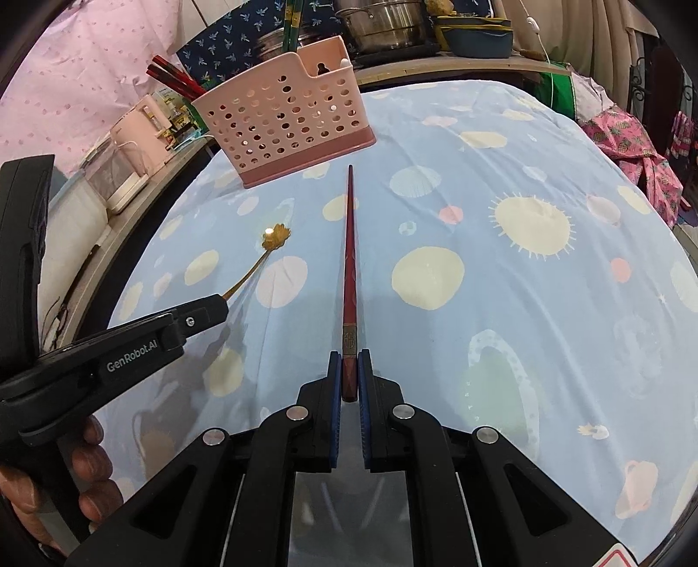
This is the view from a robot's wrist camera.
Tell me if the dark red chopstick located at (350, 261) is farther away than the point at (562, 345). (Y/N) Y
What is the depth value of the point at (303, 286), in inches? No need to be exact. ~7 inches
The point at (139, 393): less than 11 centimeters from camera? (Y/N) N
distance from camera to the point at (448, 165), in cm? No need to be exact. ~22 centimeters
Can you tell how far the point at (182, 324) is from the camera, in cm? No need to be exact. ~13 centimeters
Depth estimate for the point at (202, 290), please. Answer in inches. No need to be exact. ~9 inches
